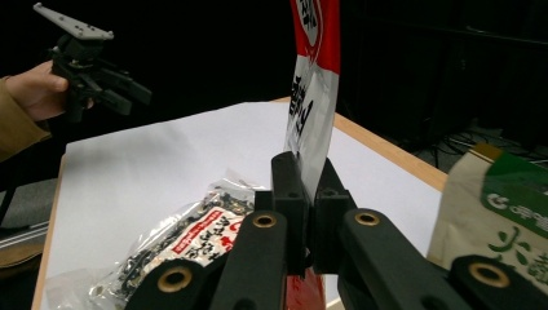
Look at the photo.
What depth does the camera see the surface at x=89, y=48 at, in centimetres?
approx. 42.3 centimetres
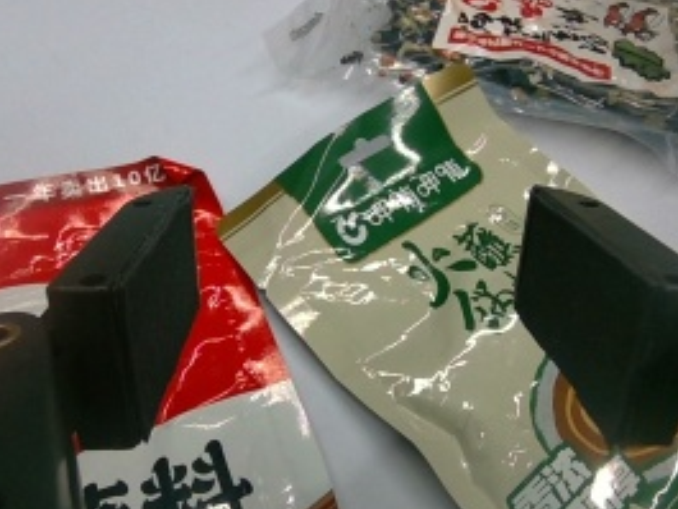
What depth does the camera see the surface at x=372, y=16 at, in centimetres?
approx. 28.3 centimetres
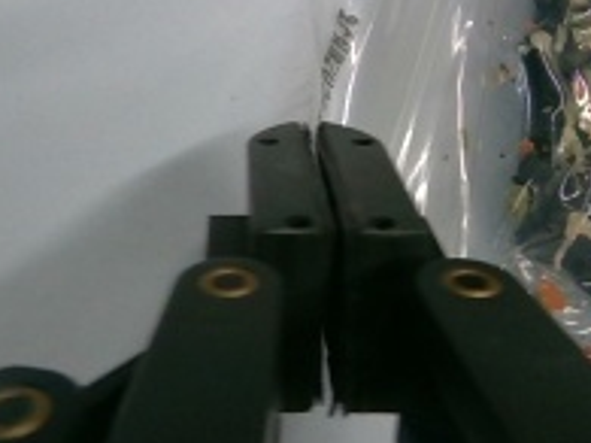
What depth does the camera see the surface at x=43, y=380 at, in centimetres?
approx. 6.1 centimetres
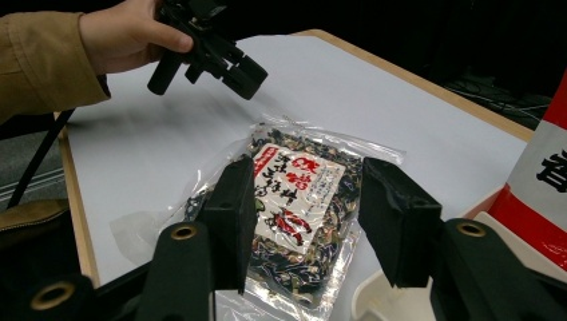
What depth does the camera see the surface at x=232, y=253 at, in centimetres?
approx. 7.2 centimetres
